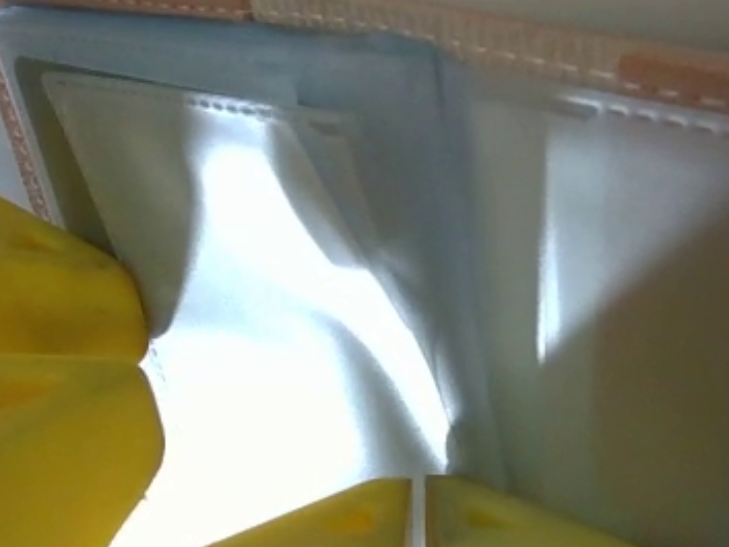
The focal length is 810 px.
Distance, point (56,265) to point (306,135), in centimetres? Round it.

5 centimetres

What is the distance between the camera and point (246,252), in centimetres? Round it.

10 centimetres

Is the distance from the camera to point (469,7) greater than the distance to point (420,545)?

no

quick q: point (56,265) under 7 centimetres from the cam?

no

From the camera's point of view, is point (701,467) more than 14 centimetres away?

no

